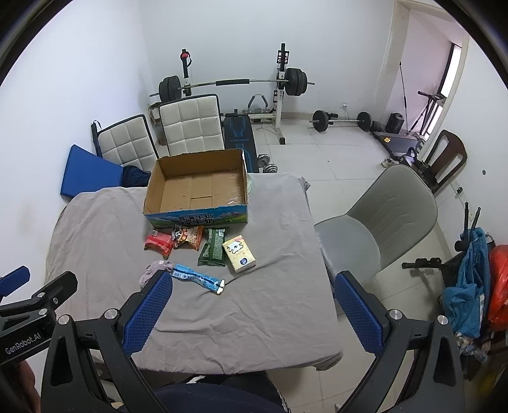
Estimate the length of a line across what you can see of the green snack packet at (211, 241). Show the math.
Real size ≈ 11.0 cm
Endpoints: (211, 265), (212, 228)
Size in the image = √((212 − 211)² + (265 − 228)²) = 37 px
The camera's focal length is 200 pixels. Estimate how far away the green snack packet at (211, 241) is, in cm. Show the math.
Distance from the camera = focal length × real size / size in the image = 200 × 11.0 / 37 = 59.5 cm
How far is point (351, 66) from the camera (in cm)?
166.1
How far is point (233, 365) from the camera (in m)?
0.397
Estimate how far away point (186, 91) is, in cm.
162.0
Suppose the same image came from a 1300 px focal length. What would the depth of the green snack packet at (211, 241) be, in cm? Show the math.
Distance from the camera = focal length × real size / size in the image = 1300 × 11.0 / 37 = 386.5 cm
